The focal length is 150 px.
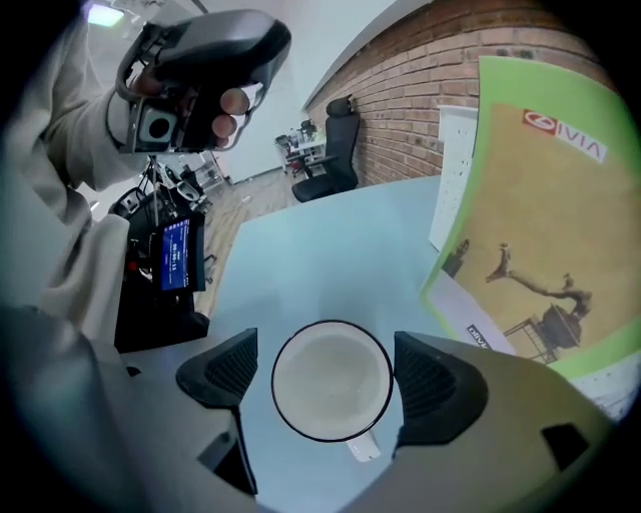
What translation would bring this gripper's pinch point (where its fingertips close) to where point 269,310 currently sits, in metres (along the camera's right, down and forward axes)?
(-0.072, 0.026, 0.116)

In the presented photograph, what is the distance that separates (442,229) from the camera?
0.630ft

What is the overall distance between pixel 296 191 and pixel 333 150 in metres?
0.524

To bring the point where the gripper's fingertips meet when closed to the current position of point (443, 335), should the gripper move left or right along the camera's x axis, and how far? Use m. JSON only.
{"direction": "right", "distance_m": 0.153}

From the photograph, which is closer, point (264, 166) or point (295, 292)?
point (295, 292)

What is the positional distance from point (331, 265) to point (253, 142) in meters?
4.409

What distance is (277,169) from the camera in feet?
12.214

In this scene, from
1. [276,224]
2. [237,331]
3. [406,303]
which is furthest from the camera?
[276,224]

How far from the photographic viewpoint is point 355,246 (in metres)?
0.275

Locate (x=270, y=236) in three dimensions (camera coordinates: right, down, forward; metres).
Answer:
(-0.123, -0.056, 0.361)

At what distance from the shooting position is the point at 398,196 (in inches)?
14.46

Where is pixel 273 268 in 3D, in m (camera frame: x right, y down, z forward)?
(-0.091, 0.017, 0.284)

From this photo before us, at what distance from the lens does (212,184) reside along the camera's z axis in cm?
361.7

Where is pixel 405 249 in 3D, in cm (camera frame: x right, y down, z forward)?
(14.7, -1.6, 24.3)

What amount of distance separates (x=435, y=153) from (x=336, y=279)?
2.338 feet

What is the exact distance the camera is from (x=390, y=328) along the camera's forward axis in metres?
0.167

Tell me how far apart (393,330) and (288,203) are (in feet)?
7.450

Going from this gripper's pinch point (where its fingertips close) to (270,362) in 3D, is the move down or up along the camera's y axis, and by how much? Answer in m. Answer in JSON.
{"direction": "down", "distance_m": 0.080}

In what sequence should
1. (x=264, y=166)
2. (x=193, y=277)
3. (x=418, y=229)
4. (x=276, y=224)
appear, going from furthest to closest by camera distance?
1. (x=264, y=166)
2. (x=276, y=224)
3. (x=418, y=229)
4. (x=193, y=277)

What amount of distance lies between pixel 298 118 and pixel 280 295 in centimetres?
425.7

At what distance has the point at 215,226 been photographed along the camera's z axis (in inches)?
88.03

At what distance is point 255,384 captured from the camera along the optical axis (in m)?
0.150

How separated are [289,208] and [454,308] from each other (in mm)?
442

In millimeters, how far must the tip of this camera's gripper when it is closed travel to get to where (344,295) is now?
115

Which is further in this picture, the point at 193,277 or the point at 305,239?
the point at 305,239

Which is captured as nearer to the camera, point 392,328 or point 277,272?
point 392,328

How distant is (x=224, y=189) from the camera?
3845 mm
